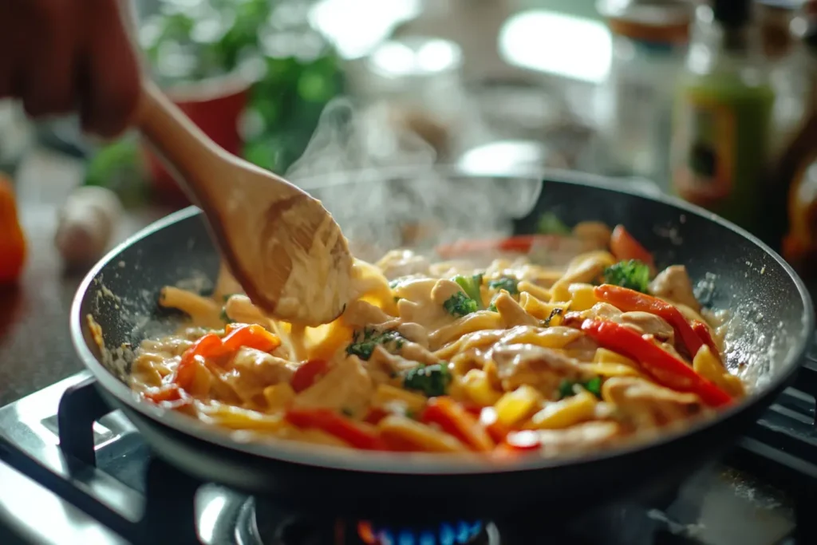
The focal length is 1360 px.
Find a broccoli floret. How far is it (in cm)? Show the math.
Pixel: (372, 341)
Edge pixels: (346, 346), (403, 337)
Size in pixels = √((403 - 346)² + (346 - 337)²) = 58 px
True size ≈ 2.2 cm
Distance = focal length · true size / size in pixels = 1360 · 2.2 / 58 = 51.6 cm
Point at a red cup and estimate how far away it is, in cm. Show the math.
Pixel: (210, 117)
Edge pixels: (156, 198), (234, 77)
Size in pixels = √((234 - 156)² + (198 - 77)²) = 144 px
True size ≈ 8.1 cm
Distance = focal length · true size / size in pixels = 1360 · 8.1 / 144 = 76.5 cm
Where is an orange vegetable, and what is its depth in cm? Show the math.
Pixel: (655, 361)
Edge pixels: (585, 320), (730, 402)
Size in pixels = √((730 - 585)² + (402 - 320)²) = 167 px
True size ≈ 6.0 cm
Distance = focal length · true size / size in pixels = 1360 · 6.0 / 167 = 48.9 cm
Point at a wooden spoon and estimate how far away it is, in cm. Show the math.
Pixel: (255, 220)
Edge pixels: (142, 87), (340, 313)
Size in pixels = √((340 - 142)² + (313 - 87)²) = 300 px
True size ≈ 11.3 cm
Distance = focal length · true size / size in pixels = 1360 · 11.3 / 300 = 51.2 cm
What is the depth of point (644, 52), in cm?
72.5
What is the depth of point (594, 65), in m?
0.880
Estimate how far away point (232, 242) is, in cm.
50.4
